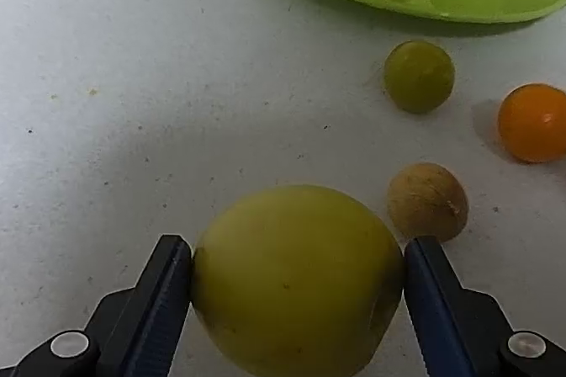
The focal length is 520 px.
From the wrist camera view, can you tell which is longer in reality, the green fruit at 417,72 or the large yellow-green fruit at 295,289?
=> large yellow-green fruit
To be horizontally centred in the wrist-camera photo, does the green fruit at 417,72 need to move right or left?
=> left
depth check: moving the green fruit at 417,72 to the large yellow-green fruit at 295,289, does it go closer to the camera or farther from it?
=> closer
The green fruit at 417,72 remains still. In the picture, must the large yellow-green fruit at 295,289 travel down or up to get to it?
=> up
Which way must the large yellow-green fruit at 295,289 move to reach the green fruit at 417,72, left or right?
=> right
